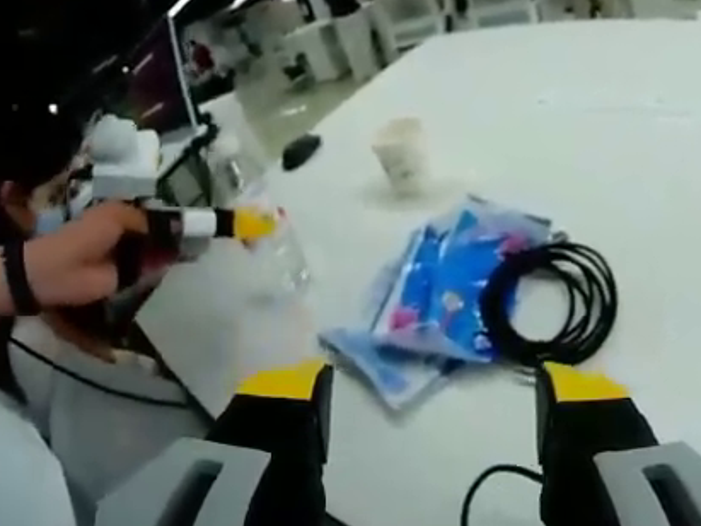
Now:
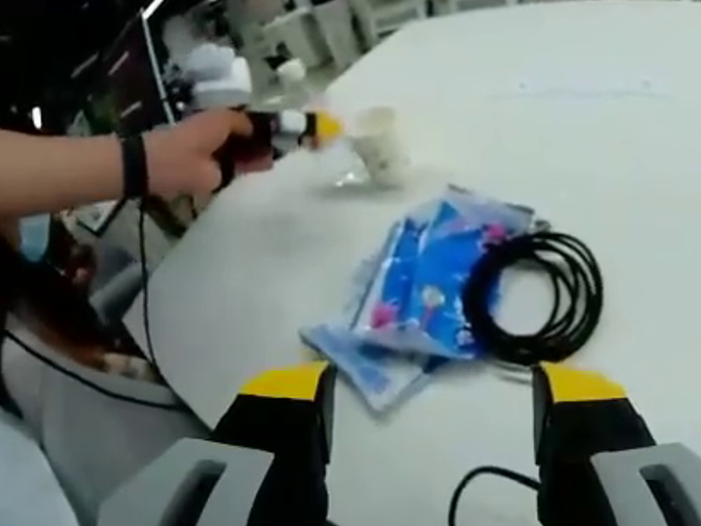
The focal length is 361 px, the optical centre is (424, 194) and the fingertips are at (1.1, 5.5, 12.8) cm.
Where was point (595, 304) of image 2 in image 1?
[610, 312]
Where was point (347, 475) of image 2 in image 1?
[361, 474]
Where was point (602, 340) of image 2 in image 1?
[615, 346]
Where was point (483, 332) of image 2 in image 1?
[500, 336]
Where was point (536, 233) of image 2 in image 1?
[553, 243]
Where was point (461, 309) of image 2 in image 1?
[479, 315]
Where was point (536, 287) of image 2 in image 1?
[552, 295]
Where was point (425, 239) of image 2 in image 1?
[445, 247]
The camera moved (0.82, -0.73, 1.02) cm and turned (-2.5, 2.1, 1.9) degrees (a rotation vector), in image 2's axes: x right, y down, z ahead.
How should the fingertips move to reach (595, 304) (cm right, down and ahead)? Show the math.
In image 1: (610, 312)
Lens distortion: too large to triangulate
Depth ≈ 22.9 cm
Right of the camera ≈ 12.2 cm
Down from the camera ≈ 7.9 cm
From the fingertips = (right, down, depth) − fingertips = (12.2, 7.9, 22.9) − (1.1, 5.5, 12.8) = (11.1, 2.4, 10.1) cm
If I closed now, would that point be between the fingertips? no
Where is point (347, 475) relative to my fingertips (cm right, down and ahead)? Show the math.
In image 1: (361, 474)
Lens distortion: too large to triangulate
Depth ≈ 20.0 cm
Right of the camera ≈ -5.7 cm
Down from the camera ≈ 20.5 cm
From the fingertips = (right, down, depth) − fingertips = (-5.7, 20.5, 20.0) − (1.1, 5.5, 12.8) = (-6.8, 15.0, 7.2) cm
If I closed now, would that point be between the fingertips? no
